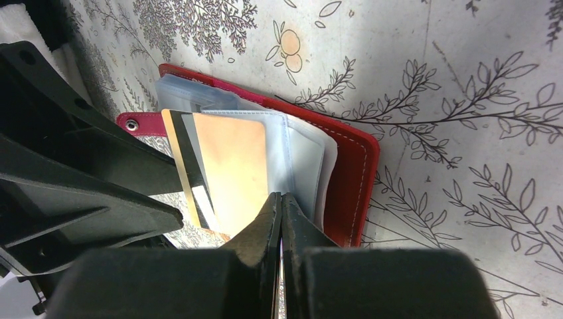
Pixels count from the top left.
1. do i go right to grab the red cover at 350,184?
Yes.
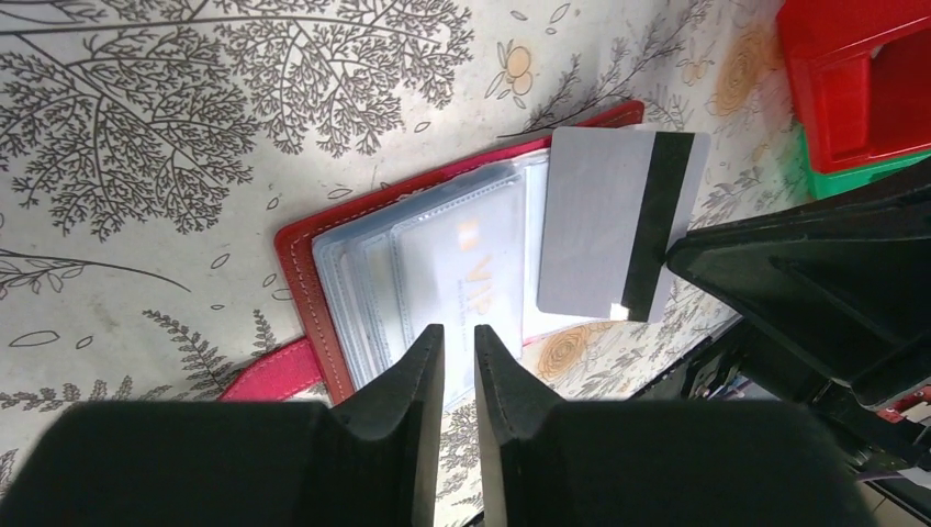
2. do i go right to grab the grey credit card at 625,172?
Yes.
